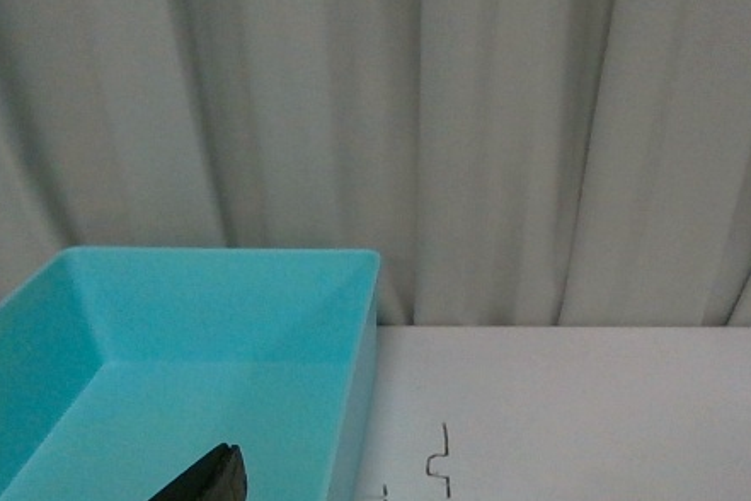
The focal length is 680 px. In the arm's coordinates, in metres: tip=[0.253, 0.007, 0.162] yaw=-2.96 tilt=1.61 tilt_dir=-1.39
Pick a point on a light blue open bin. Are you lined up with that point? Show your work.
Light blue open bin: at (349, 399)
Where the gripper would land if lowered straight down: below the picture
Gap right in the picture ≈ -0.059 m
Gap up in the picture ≈ 0.234 m
Picture right, in the arm's axes = (cos(yaw), sin(yaw)) = (cos(-2.96), sin(-2.96)) = (-0.984, -0.181)
Picture up, in the arm's axes = (-sin(yaw), cos(yaw)) = (0.181, -0.984)
Move = gap right × picture right + gap up × picture up = -0.059 × (-0.984, -0.181) + 0.234 × (0.181, -0.984) = (0.100, -0.220) m
Goal = tip + move = (0.253, 0.007) + (0.100, -0.220) = (0.353, -0.213) m
Distance to move = √(0.100² + (-0.220)²) = 0.242 m
Lined up (within 0.02 m)? 0.242 ≥ 0.02, so no
